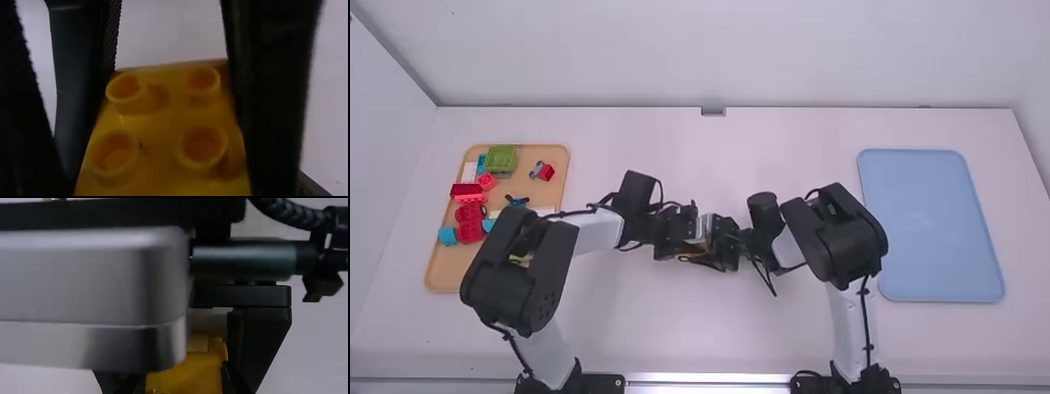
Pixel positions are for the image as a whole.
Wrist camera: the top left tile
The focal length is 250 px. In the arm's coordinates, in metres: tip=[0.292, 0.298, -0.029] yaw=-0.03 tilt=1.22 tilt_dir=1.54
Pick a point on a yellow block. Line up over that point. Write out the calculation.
Yellow block: pixel (162, 143)
Spot straight below the gripper: (202, 180)
Error right in the image ≈ -0.009 m
Error up in the image ≈ -0.009 m (as if seen from straight overhead; perspective puts the point's pixel above the landing spot)
Image right, in the arm's axes = (cos(yaw), sin(yaw)) = (cos(-0.03), sin(-0.03)) = (1.000, -0.030)
Image up, in the arm's axes = (-sin(yaw), cos(yaw)) = (0.030, 1.000)
Move = error right × image right + error up × image up = -0.009 × (1.000, -0.030) + (-0.009) × (0.030, 1.000) = (-0.009, -0.009) m
New position = tip + move = (0.292, 0.298) + (-0.009, -0.009) = (0.283, 0.289) m
Length of the move = √((-0.009)² + (-0.009)²) = 0.013 m
Lined up to begin with (within 0.02 m)? 0.013 < 0.02, so yes
